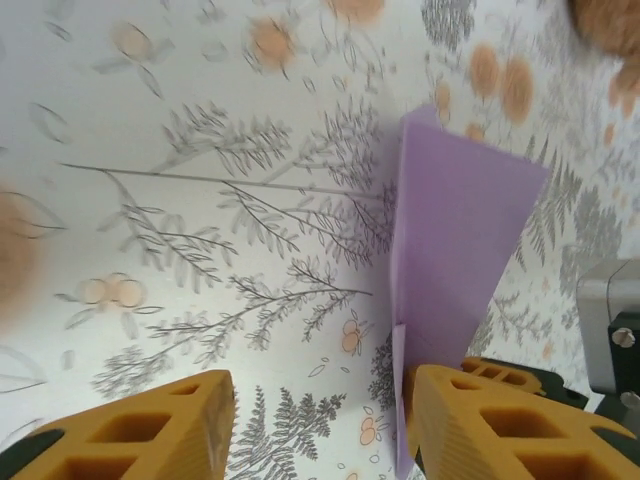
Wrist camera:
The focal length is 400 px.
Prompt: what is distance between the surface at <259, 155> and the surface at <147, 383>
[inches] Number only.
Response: 3.5

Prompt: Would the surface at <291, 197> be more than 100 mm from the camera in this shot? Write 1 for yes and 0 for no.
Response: 1

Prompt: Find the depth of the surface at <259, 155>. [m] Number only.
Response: 0.148

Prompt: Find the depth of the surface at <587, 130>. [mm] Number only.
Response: 327

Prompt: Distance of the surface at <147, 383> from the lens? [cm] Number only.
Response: 13.5

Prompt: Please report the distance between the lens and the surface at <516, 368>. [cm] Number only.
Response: 19.3

